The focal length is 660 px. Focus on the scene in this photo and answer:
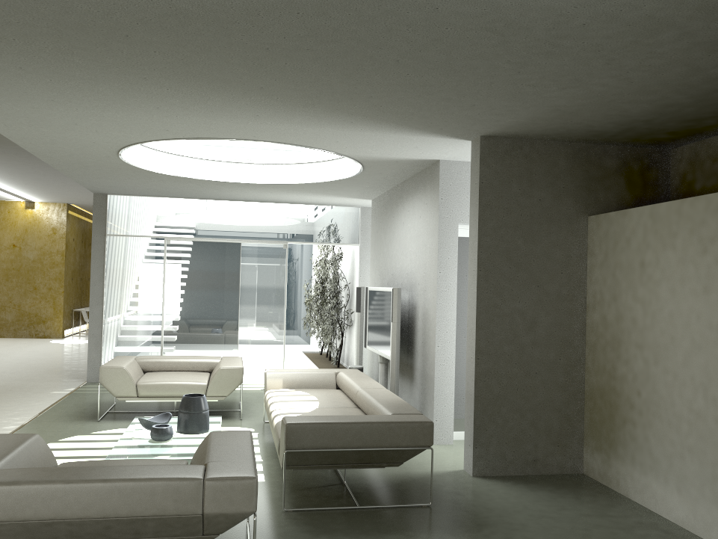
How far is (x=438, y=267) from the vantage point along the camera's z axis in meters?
6.29

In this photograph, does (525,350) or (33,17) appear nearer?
(33,17)

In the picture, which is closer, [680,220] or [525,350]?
[680,220]

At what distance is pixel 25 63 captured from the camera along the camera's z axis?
3793 mm

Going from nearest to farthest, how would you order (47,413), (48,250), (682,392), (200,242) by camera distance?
(682,392), (47,413), (200,242), (48,250)

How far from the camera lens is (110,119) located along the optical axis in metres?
5.07

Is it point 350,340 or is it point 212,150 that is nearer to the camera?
point 212,150

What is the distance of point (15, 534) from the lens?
2.97m

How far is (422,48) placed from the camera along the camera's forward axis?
339 cm

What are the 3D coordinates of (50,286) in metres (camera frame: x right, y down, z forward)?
(-7.47, 0.42, 16.04)

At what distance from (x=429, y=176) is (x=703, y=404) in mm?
3427

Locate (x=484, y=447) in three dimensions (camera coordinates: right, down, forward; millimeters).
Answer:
(994, 1408, 5244)

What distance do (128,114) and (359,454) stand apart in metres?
2.98

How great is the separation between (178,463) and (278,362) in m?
6.05

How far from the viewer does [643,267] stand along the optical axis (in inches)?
185

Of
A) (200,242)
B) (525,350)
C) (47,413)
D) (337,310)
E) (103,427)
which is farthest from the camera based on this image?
(337,310)

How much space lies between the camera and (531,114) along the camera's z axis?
461 cm

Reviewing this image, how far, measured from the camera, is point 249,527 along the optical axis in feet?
13.2

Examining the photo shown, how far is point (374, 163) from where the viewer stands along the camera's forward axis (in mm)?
6594

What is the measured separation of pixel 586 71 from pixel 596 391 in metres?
2.66

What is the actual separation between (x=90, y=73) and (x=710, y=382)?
4.16m

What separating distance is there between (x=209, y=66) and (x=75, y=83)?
3.30ft

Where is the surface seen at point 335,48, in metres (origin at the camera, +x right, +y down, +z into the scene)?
(-0.12, -1.14, 3.42)
